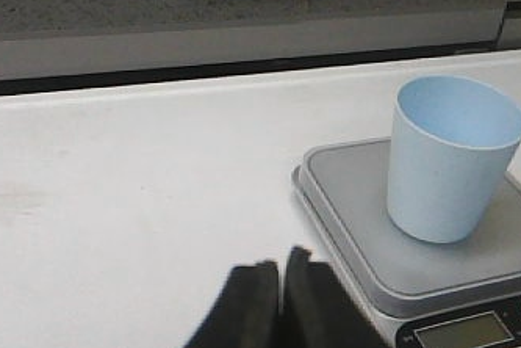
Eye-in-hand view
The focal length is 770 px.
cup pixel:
(x=456, y=159)
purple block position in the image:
No purple block in this image
